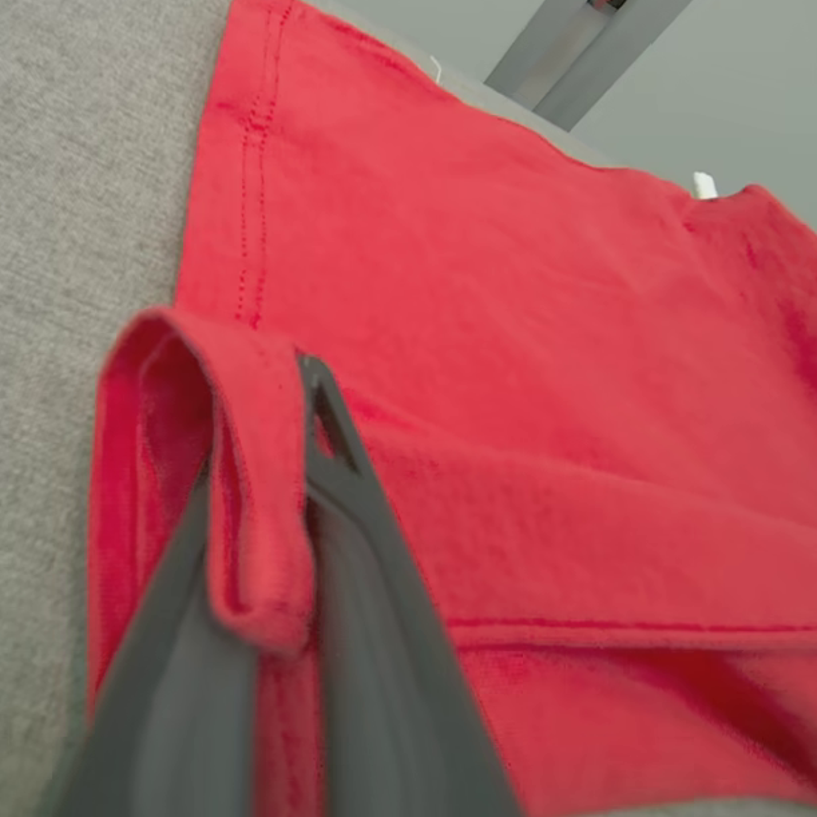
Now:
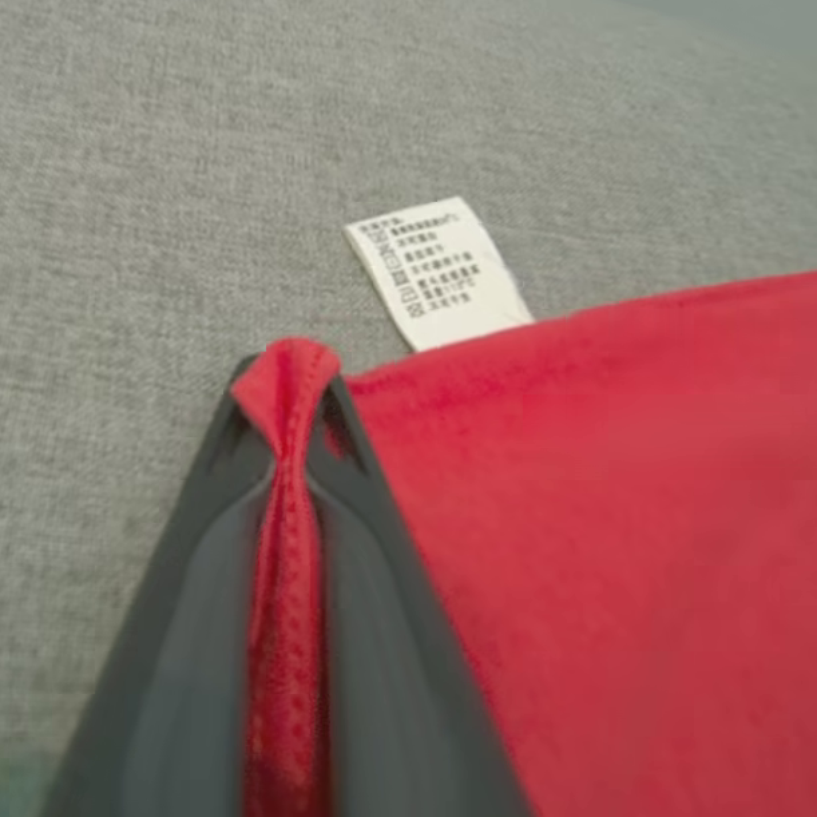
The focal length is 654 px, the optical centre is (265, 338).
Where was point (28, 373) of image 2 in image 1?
[97, 158]
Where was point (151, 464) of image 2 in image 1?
[161, 226]
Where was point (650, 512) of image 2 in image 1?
[466, 365]
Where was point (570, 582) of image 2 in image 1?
[402, 375]
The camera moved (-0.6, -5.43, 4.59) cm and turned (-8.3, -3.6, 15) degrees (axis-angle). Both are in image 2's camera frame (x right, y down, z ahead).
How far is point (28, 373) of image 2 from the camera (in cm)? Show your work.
Match in image 1: (97, 158)
Lens distortion: small
Corrected for the turn = (97, 158) rotated by (8.3, 3.6, -15) degrees = (79, 103)
Shift in y = 103 - 373 = -270 px
Pixels from centre = 103 - 338 = -235 px
Depth = (focal length · move down - pixels from centre · move ahead) / shift = (654 · (-5.43) - (-235) · 4.59) / (-270) = (-3551.22 - (-1078.65)) / (-270) = -2472.57 / (-270) = 9.2 cm
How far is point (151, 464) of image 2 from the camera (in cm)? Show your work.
Match in image 1: (161, 226)
Lens distortion: small
Corrected for the turn = (161, 226) rotated by (8.3, 3.6, -15) degrees = (161, 155)
Shift in y = 155 - 464 = -309 px
Pixels from centre = 155 - 338 = -183 px
Depth = (focal length · move down - pixels from centre · move ahead) / shift = (654 · (-5.43) - (-183) · 4.59) / (-309) = (-3551.22 - (-839.97)) / (-309) = -2711.25 / (-309) = 8.8 cm
